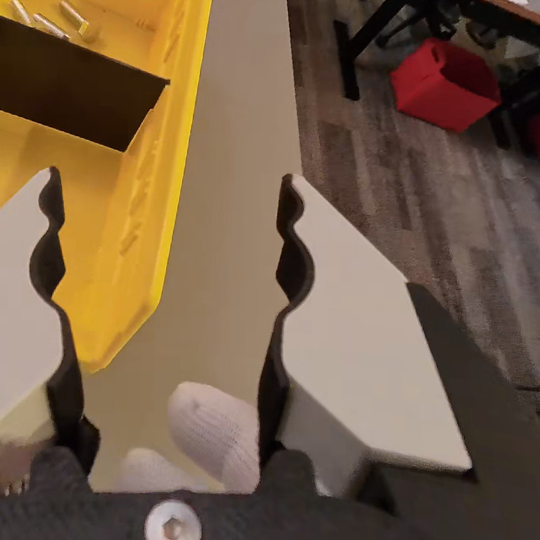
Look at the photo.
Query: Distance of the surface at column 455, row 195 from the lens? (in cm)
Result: I'd estimate 242.4 cm.
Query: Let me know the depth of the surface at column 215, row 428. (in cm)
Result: 12.8 cm.
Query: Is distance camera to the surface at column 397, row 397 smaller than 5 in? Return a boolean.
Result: True
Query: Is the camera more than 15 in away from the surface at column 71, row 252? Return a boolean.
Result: False
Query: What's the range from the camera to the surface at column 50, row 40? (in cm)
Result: The surface at column 50, row 40 sits about 20.5 cm away.
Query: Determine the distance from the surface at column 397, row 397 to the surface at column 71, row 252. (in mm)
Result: It comes to 222 mm.
